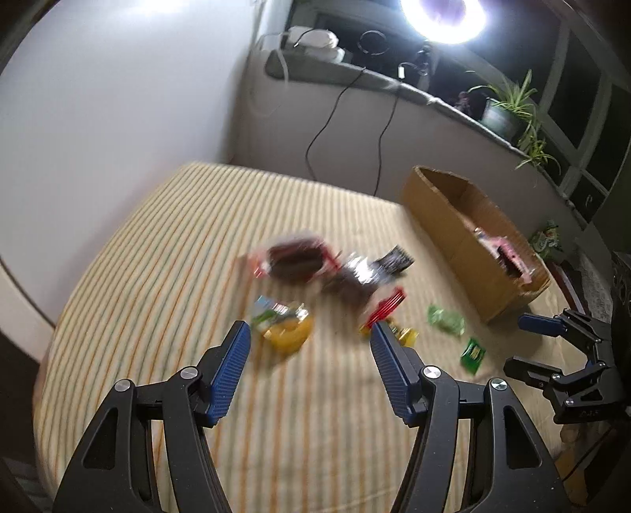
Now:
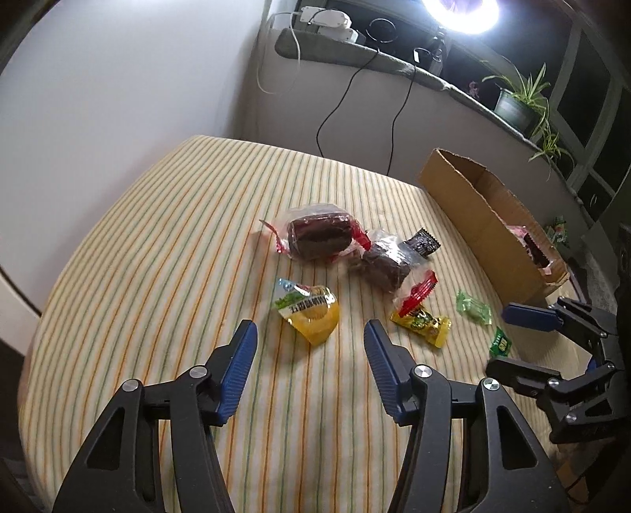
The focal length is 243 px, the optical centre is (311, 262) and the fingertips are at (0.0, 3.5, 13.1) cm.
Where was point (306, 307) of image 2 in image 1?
[282, 320]
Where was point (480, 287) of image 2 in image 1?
[455, 299]
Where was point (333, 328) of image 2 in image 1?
[304, 339]
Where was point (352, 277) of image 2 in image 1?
[326, 294]
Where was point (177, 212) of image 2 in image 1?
[172, 241]
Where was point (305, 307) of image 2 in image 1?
[281, 320]
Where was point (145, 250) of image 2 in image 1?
[144, 277]
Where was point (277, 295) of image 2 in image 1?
[257, 311]
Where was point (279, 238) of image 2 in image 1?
[260, 262]
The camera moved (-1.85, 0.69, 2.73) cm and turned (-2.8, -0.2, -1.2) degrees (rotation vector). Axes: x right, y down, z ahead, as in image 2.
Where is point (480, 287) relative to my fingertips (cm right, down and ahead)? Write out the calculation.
Same point in image 1: (455, 299)
Lens distortion: too large to triangulate
Estimated depth ≈ 22.1 cm
Right of the camera ≈ 18.9 cm
Down from the camera ≈ 2.8 cm
From the fingertips = (right, down, depth) − fingertips = (18.9, 2.8, 22.1) − (0.0, 3.5, 13.1) = (18.9, -0.7, 9.0) cm
Would closing now pinch that exact spot? no
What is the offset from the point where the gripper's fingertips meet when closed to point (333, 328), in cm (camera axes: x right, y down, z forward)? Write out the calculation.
Same point in image 1: (304, 339)
Lens distortion: small
Without the rotation = (304, 339) rotated by (2.8, 0.2, 1.2) degrees = (303, 326)
Shift in x = 303 − 333 = -30 px
Pixels from centre = 303 − 311 = -8 px
Depth = (focal length × move right − pixels from centre × move ahead) ÷ shift = (243 × (-1.85) − (-8) × 2.73) ÷ (-30) = (-449.55 − (-21.84)) ÷ (-30) = -427.71 ÷ (-30) = 14.3 cm
Right of the camera = (x − centre x) × depth ÷ focal length = (333 − 311) × 14.3 ÷ 243 = 1.3 cm
Down from the camera = (y − centre y) × depth ÷ focal length = (328 − 262) × 14.3 ÷ 243 = 3.9 cm
From the fingertips = (right, down, depth) − fingertips = (1.3, 3.9, 14.3) − (0.0, 3.5, 13.1) = (1.3, 0.4, 1.2) cm
Would closing now pinch that exact spot? maybe
